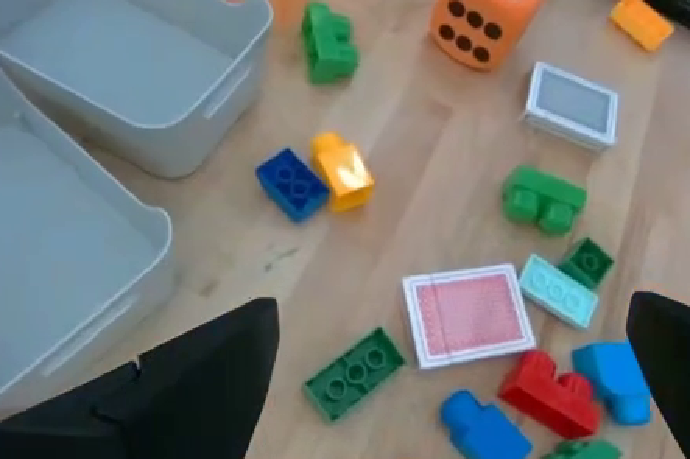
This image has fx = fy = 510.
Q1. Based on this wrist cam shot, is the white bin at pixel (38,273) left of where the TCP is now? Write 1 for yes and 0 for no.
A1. 1

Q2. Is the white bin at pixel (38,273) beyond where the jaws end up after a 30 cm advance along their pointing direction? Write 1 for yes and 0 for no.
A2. 0

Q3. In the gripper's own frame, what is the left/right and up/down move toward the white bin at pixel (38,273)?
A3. 24.6 cm left, 8.5 cm down

